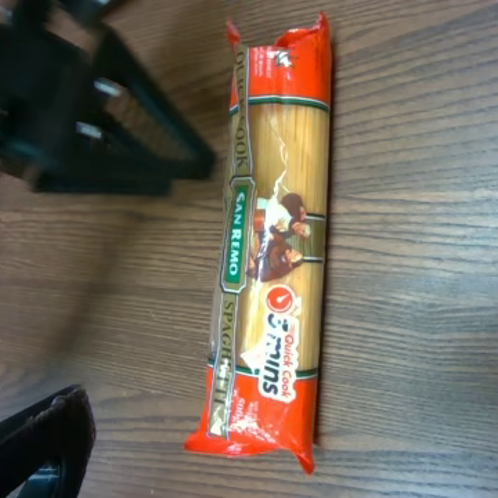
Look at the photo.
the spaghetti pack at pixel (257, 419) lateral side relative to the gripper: left
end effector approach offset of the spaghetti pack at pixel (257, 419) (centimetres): 14.9
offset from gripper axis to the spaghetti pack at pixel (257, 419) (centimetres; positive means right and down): -3.3, 15.5
